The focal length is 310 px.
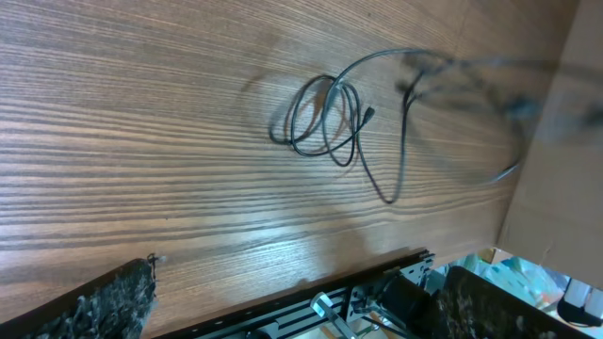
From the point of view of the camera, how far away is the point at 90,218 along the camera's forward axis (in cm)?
25.1

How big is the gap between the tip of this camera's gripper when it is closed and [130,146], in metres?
0.22

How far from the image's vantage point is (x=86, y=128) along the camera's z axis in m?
0.23

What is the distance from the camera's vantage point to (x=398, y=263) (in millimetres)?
550

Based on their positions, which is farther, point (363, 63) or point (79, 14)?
point (363, 63)

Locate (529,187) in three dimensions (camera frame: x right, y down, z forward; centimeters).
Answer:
(59.8, 4.6, 79.5)

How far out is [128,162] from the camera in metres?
0.26

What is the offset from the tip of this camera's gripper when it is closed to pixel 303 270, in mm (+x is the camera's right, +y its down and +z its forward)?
(3, 105, 327)

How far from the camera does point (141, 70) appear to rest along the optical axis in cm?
24.2

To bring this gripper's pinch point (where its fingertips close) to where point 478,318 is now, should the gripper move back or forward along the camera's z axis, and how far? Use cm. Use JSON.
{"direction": "back", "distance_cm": 1.7}

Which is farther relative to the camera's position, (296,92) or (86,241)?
(296,92)

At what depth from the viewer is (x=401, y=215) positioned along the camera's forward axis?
52.7 cm

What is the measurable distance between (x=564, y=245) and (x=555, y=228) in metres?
0.04

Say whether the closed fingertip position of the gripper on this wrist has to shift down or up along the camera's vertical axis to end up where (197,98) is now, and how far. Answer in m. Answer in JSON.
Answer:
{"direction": "up", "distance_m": 0.098}

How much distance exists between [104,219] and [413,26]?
1.395 ft

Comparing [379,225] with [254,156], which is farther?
[379,225]

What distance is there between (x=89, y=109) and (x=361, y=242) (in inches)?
15.36

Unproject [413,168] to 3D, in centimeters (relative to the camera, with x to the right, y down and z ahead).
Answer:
(18.3, -0.4, 50.5)

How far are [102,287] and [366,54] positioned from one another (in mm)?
370

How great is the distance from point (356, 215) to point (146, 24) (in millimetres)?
348

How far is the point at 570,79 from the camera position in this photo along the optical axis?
2.368 feet

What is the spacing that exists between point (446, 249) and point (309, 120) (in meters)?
0.50

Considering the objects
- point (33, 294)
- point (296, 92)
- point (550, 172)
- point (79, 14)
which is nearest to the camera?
point (79, 14)

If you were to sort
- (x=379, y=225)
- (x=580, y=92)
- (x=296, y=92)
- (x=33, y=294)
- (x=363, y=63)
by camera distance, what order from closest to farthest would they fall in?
(x=33, y=294) < (x=296, y=92) < (x=363, y=63) < (x=379, y=225) < (x=580, y=92)

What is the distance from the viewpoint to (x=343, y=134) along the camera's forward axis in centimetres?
39.1

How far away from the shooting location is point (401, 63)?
0.42m

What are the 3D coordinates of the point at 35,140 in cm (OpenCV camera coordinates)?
(-19.1, -2.1, 21.6)
